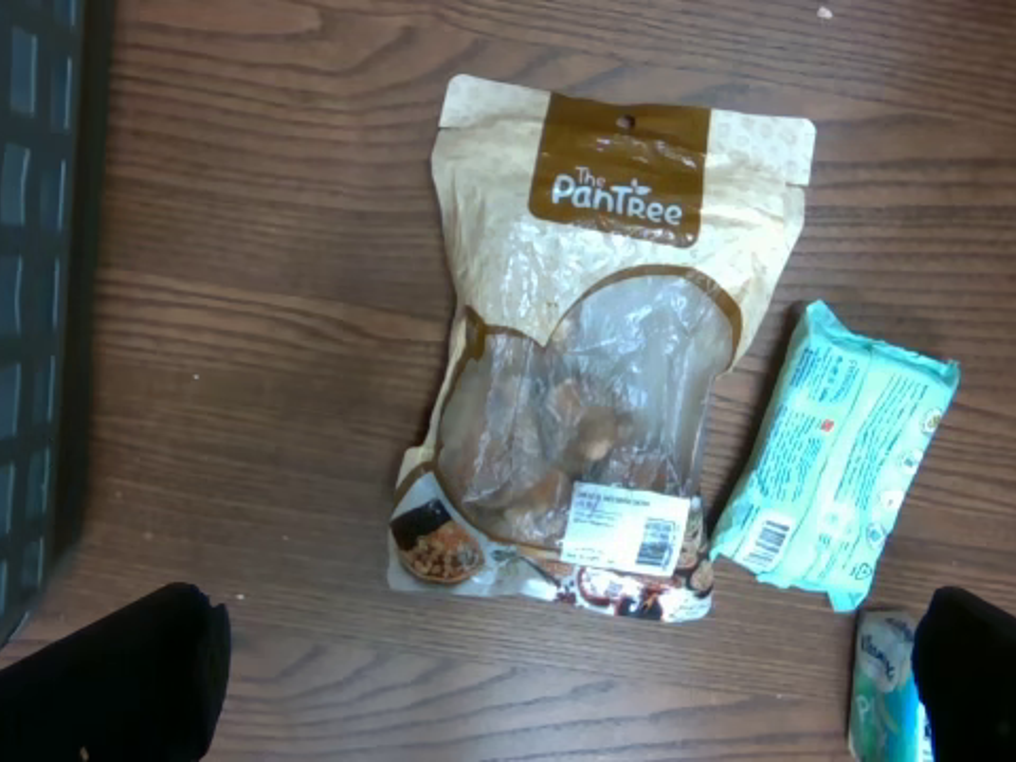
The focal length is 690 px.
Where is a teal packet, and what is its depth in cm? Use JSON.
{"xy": [864, 392], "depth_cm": 29.2}
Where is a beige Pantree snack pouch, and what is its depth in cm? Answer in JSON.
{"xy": [623, 208], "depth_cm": 28.0}
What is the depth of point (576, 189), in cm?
28.0
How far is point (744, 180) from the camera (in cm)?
28.9
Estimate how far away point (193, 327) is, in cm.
30.9
